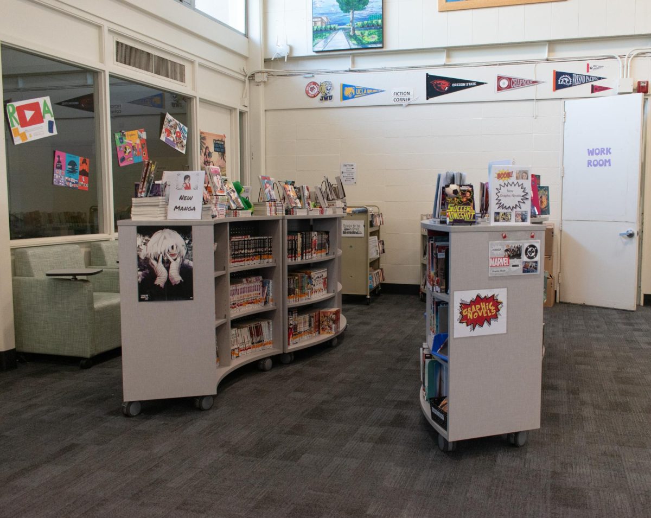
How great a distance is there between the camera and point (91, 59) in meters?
5.61

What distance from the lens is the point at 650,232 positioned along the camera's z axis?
7.41 meters

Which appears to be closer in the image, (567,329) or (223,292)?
(223,292)

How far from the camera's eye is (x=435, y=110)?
811cm

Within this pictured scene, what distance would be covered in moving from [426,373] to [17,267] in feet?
11.3

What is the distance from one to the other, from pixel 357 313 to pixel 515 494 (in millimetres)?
4452

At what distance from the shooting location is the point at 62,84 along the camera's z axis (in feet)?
17.6

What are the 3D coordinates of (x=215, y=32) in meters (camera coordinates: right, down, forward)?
(-1.41, -2.90, 7.75)

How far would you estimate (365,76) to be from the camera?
8312 mm

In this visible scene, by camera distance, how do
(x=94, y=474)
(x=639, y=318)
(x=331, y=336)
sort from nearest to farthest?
(x=94, y=474)
(x=331, y=336)
(x=639, y=318)

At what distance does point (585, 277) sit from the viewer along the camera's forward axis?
24.6 feet

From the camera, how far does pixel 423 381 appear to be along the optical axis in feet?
12.0

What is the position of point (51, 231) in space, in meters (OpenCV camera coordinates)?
(-2.40, -0.24, 5.30)

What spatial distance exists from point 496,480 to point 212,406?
186cm

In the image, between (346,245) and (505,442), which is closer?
(505,442)

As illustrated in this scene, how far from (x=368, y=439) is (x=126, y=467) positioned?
128 cm

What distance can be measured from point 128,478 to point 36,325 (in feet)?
8.17

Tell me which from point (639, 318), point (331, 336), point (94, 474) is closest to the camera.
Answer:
point (94, 474)

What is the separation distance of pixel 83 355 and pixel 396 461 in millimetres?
2839

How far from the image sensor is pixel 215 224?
13.5ft

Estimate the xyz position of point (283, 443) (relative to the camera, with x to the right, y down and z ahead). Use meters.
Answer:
(-0.23, 1.01, 3.29)

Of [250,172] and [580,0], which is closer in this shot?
[580,0]

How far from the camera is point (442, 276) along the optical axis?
3152mm
